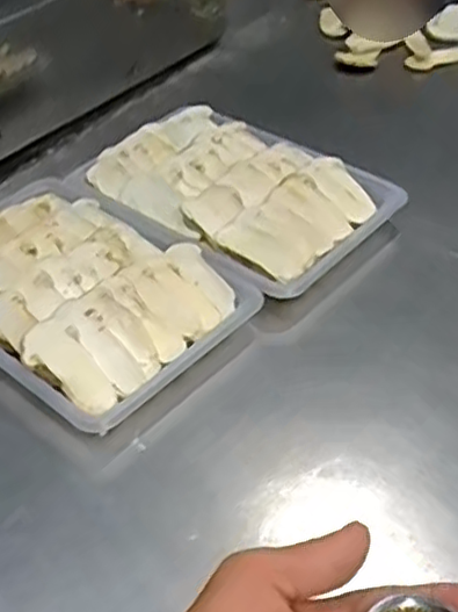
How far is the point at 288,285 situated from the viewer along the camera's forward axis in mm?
466

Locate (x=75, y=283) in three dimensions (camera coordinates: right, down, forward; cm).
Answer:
(-9.4, -1.3, 44.4)

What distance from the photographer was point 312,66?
0.73 meters

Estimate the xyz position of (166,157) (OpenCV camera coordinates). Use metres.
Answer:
(-0.048, -0.110, 0.558)

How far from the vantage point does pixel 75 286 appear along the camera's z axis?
44.3cm

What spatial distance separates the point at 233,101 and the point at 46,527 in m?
0.45

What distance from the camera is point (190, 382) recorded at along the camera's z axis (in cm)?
42.7

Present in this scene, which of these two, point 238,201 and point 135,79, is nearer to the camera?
point 238,201

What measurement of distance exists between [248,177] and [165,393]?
19.0cm

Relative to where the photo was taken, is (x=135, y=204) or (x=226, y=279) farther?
(x=135, y=204)

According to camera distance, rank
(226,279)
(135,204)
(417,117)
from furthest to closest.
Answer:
(417,117) > (135,204) > (226,279)

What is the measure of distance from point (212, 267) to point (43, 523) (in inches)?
7.59

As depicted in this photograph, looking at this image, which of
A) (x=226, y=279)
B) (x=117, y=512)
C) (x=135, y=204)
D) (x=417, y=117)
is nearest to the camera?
(x=117, y=512)

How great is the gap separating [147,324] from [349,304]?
13.7 centimetres

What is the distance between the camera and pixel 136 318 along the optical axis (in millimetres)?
432

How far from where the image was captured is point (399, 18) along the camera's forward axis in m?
0.84

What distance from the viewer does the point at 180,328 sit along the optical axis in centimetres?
43.4

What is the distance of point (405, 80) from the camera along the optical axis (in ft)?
2.35

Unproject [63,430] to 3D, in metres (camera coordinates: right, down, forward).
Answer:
(-0.093, 0.069, 0.399)

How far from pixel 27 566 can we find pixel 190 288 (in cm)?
19.4

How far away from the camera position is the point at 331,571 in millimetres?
278

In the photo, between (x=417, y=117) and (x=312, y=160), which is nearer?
(x=312, y=160)

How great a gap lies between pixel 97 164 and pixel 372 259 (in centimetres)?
21.3
